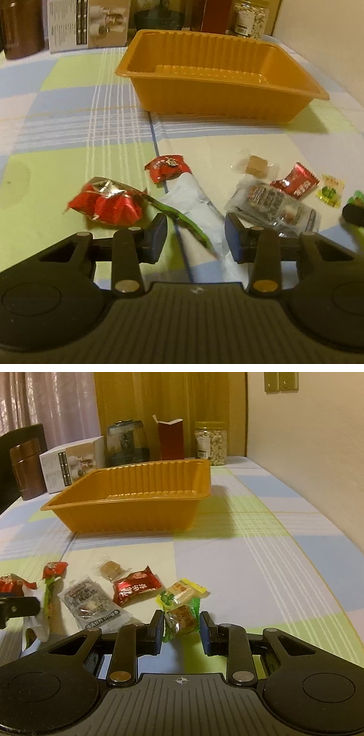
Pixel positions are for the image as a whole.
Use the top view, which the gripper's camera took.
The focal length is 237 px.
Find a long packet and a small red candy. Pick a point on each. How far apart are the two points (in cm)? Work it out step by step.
Long packet: pixel (193, 208), depth ≈ 19.9 cm
Small red candy: pixel (168, 166), depth ≈ 22.6 cm
Gap across the image ≈ 4.2 cm
Depth gap = 22.6 - 19.9 = 2.7 cm
Total distance = sqrt(gap across the image^2 + depth gap^2) = sqrt(4.2^2 + 2.7^2) = 5.0 cm
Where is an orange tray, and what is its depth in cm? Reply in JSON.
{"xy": [219, 103], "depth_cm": 29.0}
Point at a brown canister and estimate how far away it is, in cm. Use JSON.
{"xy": [23, 18], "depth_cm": 34.7}
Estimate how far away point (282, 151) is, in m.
0.284
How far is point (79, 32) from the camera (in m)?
0.420
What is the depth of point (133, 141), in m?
0.265
